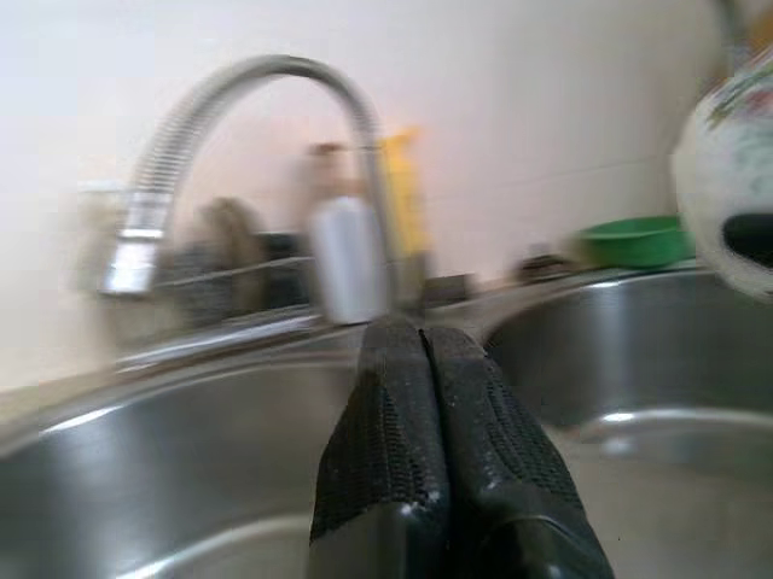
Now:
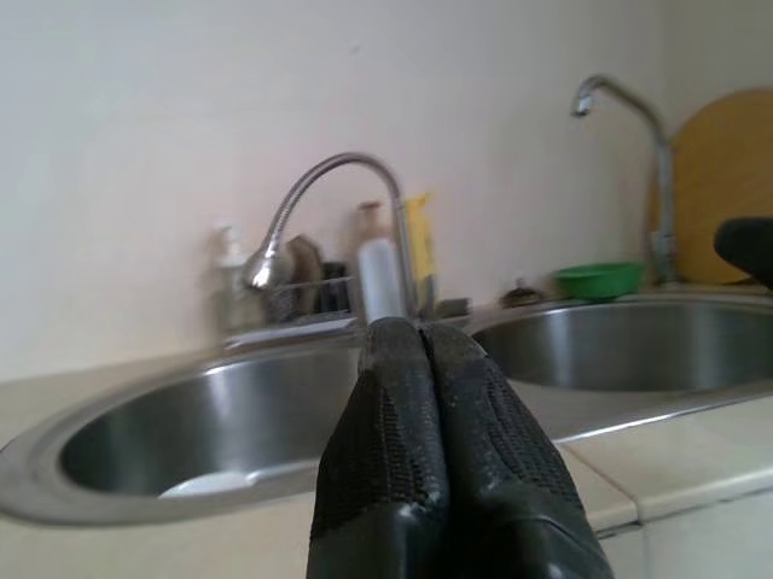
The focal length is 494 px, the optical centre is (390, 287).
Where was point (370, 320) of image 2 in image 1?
[342, 316]
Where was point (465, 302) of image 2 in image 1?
[464, 281]
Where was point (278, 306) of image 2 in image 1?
[202, 305]
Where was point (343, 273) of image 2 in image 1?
[295, 250]
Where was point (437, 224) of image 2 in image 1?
[424, 174]
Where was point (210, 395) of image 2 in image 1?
[101, 446]
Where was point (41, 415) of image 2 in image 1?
out of view
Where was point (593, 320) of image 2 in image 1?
[643, 297]
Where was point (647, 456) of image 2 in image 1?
out of view
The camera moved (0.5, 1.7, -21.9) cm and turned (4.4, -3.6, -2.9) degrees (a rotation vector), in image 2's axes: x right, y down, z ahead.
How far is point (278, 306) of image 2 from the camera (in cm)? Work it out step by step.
Match in image 1: (202, 305)
Lens distortion: small
Corrected for the turn = (202, 305) rotated by (-4.4, 3.6, 2.9) degrees = (234, 334)
Shift in x = 234 - 278 = -44 px
Pixels from centre = 234 - 390 = -156 px
Depth = (focal length * move right - pixels from centre * move ahead) / shift = (494 * 0.5 - (-156) * (-21.9)) / (-44) = (247 - 3416.4) / (-44) = -3169.4 / (-44) = 72.0 cm
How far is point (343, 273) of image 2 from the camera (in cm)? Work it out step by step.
Match in image 1: (295, 250)
Lens distortion: small
Corrected for the turn = (295, 250) rotated by (-4.4, 3.6, 2.9) degrees = (328, 284)
Shift in x = 328 - 343 = -15 px
Pixels from centre = 328 - 390 = -62 px
Depth = (focal length * move right - pixels from centre * move ahead) / shift = (494 * 0.5 - (-62) * (-21.9)) / (-15) = (247 - 1357.8) / (-15) = -1110.8 / (-15) = 74.1 cm
